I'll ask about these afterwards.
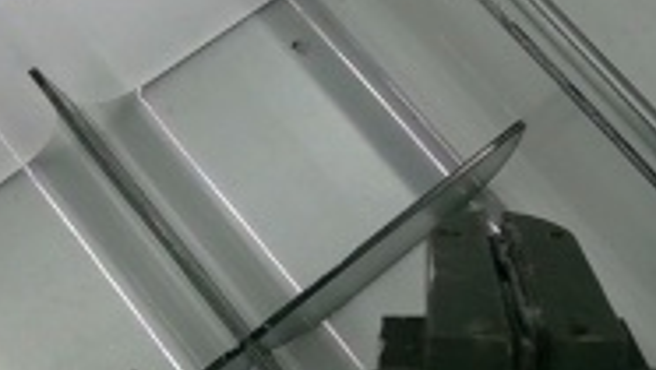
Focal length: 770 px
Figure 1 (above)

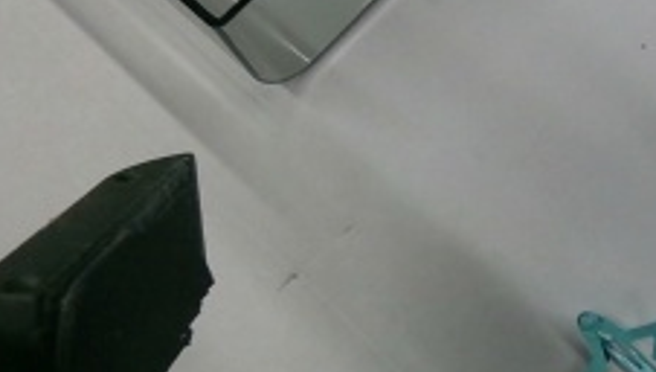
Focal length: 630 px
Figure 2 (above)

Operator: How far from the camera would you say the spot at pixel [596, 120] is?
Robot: approx. 0.153m
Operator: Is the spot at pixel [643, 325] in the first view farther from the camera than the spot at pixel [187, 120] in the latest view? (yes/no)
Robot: no
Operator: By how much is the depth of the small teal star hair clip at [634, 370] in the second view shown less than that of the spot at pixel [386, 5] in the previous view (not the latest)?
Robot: 0.029m
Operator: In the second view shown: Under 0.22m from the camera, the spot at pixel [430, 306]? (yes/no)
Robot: yes
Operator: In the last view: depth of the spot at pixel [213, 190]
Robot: approx. 0.169m
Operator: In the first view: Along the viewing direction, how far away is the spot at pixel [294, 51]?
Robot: approx. 0.164m
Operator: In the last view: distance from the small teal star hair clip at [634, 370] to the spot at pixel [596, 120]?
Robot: approx. 0.061m
